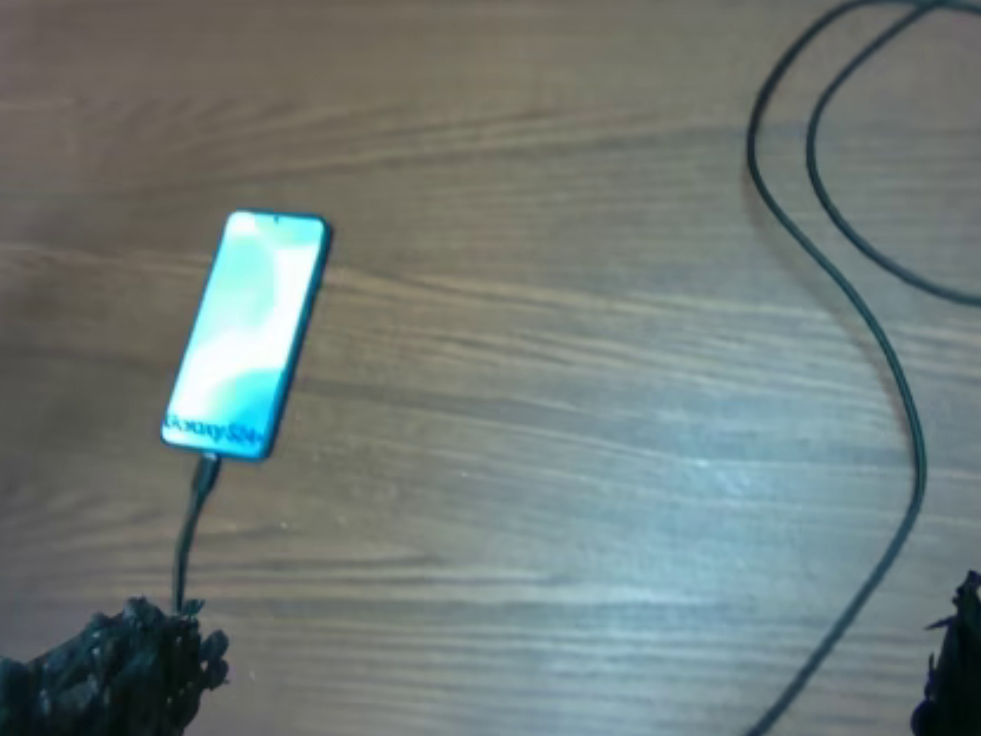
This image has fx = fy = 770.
Taken left-right from the claw, the thin black charger @ (807, 671) is located 11.5 centimeters right.
Relative to where the jaws point in the wrist view, the thin black charger @ (807, 671) is 21.7 centimeters down.
In the gripper's forward direction, the gap from the tips to the thin black charger @ (807, 671) measures 20.6 centimeters.
